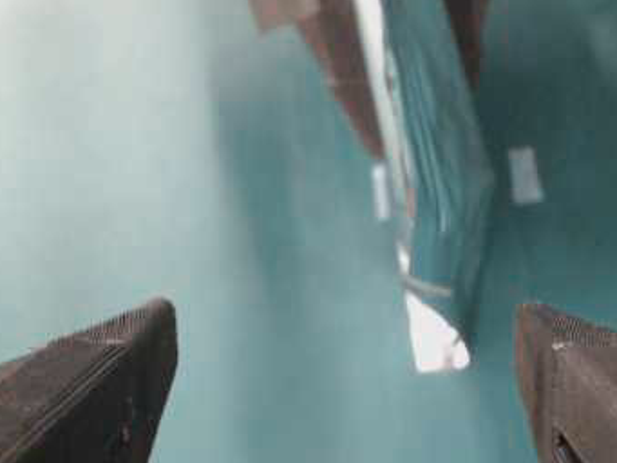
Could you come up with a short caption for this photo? Two dark gripper fingers reach toward a blurry teal and white item on a teal surface.
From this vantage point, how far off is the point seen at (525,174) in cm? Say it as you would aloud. Thirty-eight centimetres
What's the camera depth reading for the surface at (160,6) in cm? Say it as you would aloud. Forty-two centimetres
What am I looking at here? It is a blurry close-up of a teal surface with a long teal and white item, some brown shapes at the top, small whitish patches, and dark ridged gripper fingers at the two lower corners.
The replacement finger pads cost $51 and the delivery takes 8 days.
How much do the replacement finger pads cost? The replacement finger pads cost $51.
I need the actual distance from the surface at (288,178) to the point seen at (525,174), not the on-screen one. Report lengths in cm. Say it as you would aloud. Eight centimetres
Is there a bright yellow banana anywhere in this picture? No, there is no banana in this picture.
